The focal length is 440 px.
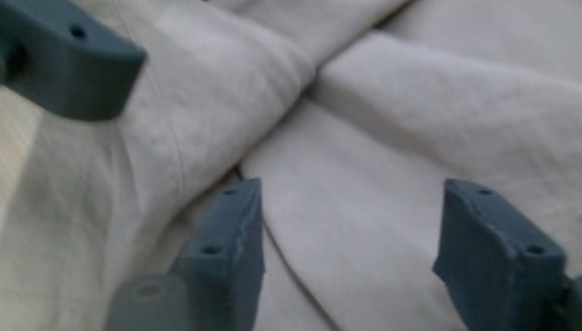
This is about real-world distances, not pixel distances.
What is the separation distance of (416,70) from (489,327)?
102 mm

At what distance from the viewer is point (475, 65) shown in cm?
14.7

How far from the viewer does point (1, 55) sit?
76mm

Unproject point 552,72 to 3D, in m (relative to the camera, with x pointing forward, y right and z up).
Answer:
(0.156, 0.095, 0.034)

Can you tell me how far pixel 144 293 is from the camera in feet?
0.210

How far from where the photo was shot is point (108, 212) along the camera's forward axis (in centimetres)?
14.6

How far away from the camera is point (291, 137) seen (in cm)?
15.6

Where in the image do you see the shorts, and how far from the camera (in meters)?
(412, 195), 0.130 meters

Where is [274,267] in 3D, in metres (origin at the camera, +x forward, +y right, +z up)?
(0.113, -0.004, -0.026)

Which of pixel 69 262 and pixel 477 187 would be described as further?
pixel 69 262

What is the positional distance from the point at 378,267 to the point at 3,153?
142 mm

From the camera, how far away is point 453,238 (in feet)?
0.300

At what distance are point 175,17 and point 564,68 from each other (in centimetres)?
13.6

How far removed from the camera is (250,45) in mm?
140

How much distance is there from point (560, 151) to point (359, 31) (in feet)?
0.278

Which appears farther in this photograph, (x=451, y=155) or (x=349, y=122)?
(x=349, y=122)

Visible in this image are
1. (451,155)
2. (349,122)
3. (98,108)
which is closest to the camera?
(98,108)

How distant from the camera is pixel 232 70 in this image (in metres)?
0.140
